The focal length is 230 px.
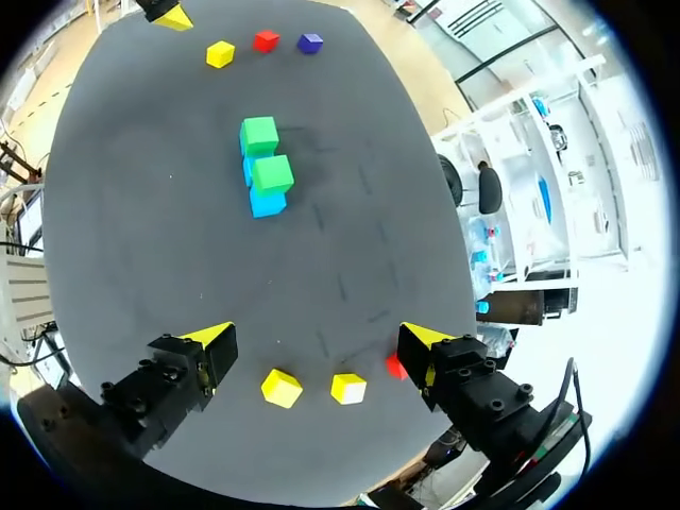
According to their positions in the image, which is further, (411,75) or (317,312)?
(411,75)

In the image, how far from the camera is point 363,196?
0.967 ft

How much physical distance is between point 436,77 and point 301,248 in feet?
10.03

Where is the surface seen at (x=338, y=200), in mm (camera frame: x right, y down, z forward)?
(17, -59, 278)

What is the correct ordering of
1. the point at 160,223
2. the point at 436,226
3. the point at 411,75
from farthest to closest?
the point at 411,75 > the point at 436,226 > the point at 160,223

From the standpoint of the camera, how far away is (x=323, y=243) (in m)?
0.26

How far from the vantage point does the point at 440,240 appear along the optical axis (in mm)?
354

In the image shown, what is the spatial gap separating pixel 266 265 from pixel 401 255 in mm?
189

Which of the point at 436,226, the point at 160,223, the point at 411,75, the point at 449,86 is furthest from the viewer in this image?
the point at 449,86

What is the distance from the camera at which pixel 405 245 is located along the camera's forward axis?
0.32 m

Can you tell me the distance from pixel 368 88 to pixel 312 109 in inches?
5.74

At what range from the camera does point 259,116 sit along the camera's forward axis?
24.5 cm

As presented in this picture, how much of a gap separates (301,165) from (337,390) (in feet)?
0.92

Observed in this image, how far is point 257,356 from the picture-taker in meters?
0.22

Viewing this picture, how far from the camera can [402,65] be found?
165.5 centimetres

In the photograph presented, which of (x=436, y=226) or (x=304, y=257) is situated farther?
(x=436, y=226)

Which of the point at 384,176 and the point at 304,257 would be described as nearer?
the point at 304,257

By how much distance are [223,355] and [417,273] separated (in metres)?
0.30

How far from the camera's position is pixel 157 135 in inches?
7.39

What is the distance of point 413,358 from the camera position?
0.09 m

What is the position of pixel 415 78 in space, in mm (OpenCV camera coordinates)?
(952, -1772, 1711)

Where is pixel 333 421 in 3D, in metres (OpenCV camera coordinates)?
(0.011, 0.240, 0.241)

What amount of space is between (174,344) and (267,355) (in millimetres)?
178
